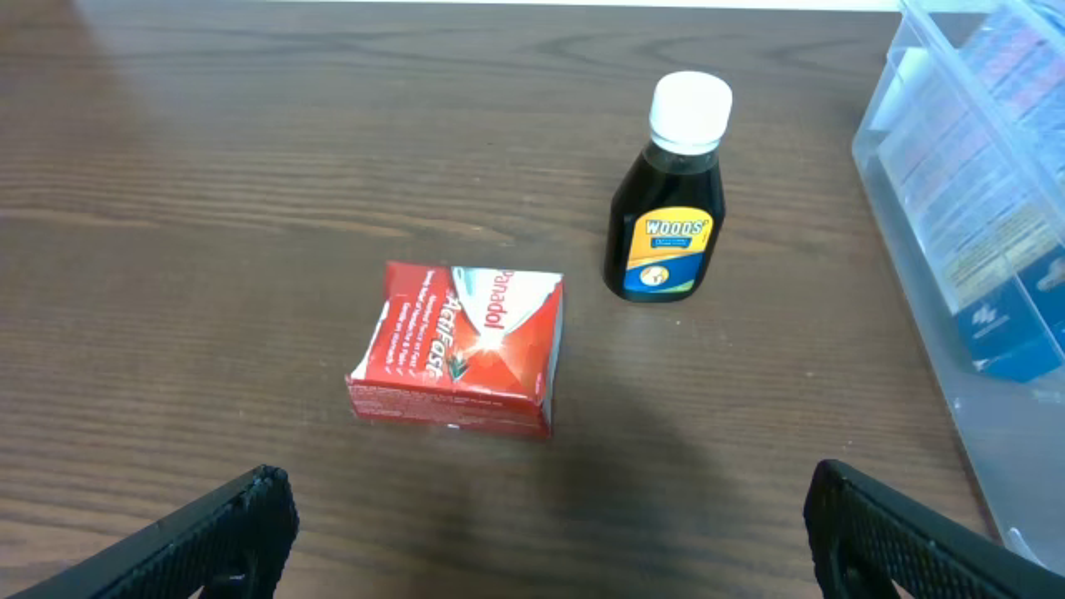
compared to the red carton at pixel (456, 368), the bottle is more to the right in this shot.
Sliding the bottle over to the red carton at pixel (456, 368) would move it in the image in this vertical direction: down.
